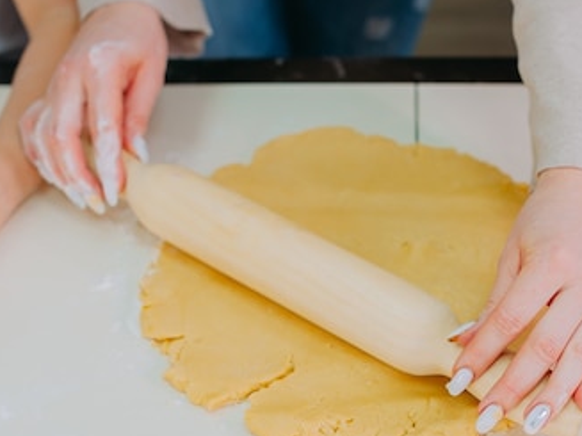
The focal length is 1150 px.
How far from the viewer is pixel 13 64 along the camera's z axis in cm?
131

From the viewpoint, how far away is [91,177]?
3.45ft

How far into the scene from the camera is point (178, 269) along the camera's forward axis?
3.31 ft

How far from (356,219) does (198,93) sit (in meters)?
0.28

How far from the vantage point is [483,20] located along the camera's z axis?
235 cm

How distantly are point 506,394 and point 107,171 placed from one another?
0.42 meters

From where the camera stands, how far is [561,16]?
938 mm

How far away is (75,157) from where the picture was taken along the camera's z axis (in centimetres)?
105

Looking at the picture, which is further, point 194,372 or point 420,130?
point 420,130

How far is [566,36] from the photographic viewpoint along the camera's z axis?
3.07 ft

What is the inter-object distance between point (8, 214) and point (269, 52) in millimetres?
563

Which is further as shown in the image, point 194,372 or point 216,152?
point 216,152

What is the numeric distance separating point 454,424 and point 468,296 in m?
0.14

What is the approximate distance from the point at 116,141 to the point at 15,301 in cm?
17

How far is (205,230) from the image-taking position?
965 mm

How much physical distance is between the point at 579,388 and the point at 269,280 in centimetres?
26

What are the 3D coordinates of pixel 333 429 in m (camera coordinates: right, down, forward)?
(0.03, 0.16, 0.85)

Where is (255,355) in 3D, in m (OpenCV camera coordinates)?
(-0.03, 0.11, 0.92)

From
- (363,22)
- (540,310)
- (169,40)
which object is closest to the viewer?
(540,310)

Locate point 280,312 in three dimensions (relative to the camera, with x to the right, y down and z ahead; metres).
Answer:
(-0.01, 0.08, 0.96)

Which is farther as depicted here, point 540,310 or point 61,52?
point 61,52

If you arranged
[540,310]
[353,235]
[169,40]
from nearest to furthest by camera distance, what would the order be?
[540,310] → [353,235] → [169,40]

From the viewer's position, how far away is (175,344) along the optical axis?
36.9 inches
